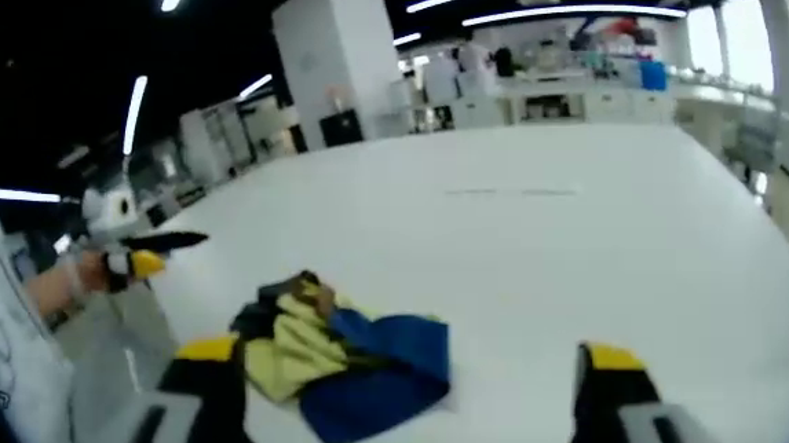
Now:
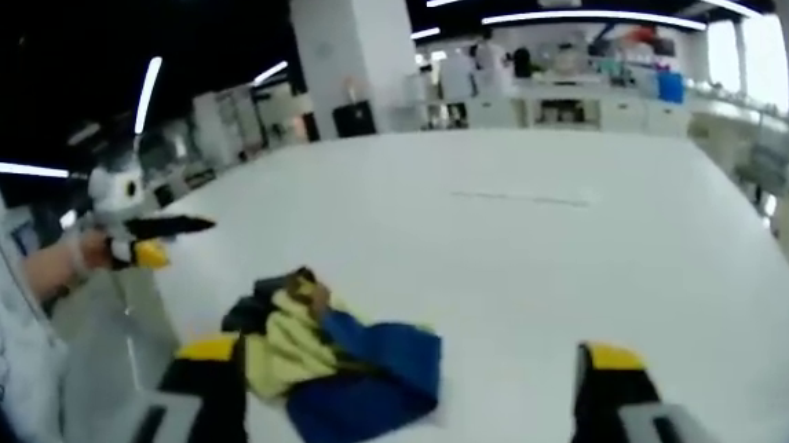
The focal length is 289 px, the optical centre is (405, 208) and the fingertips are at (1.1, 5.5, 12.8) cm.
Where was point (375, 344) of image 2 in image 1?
[384, 337]
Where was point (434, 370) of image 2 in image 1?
[444, 357]
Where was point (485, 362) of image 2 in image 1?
[492, 347]
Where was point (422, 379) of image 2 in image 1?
[433, 365]
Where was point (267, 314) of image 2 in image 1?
[274, 317]
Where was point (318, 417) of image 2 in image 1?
[331, 414]
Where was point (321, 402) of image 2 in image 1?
[334, 398]
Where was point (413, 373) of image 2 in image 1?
[424, 361]
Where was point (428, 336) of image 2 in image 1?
[437, 324]
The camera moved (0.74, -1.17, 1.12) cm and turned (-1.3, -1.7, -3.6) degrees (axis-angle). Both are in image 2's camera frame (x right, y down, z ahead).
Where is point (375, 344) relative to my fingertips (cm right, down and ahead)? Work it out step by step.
Match in image 1: (384, 337)
Lens distortion: too large to triangulate
Depth ≈ 24.1 cm
Right of the camera ≈ -2.7 cm
Down from the camera ≈ 12.3 cm
Offset = (right, down, depth) - fingertips = (-2.7, 12.3, 24.1) - (1.1, 5.5, 12.8) = (-3.8, 6.8, 11.3) cm
Is that point where the fingertips would close? no
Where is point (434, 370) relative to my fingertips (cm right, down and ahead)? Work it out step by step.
Match in image 1: (444, 357)
Lens distortion: too large to triangulate
Depth ≈ 21.3 cm
Right of the camera ≈ 2.4 cm
Down from the camera ≈ 13.5 cm
Offset = (right, down, depth) - fingertips = (2.4, 13.5, 21.3) - (1.1, 5.5, 12.8) = (1.3, 8.0, 8.5) cm
Is that point where the fingertips would close? no
